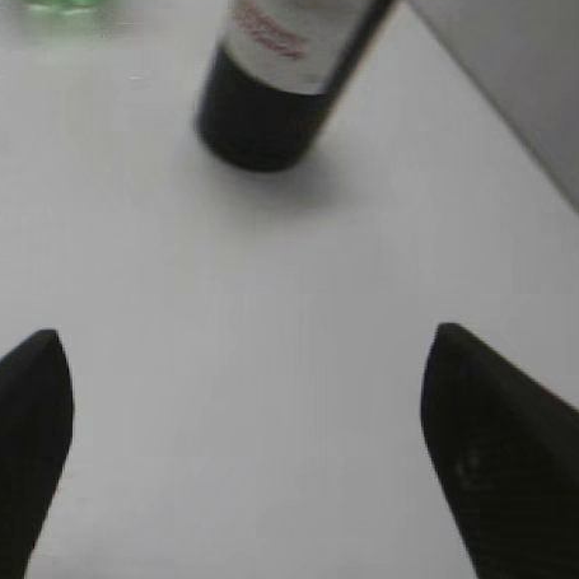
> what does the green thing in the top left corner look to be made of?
clear green glass or plastic
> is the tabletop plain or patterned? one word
plain
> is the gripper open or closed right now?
open, fingers wide apart
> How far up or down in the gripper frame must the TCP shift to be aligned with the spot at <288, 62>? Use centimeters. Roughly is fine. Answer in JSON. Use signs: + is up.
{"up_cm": 4}
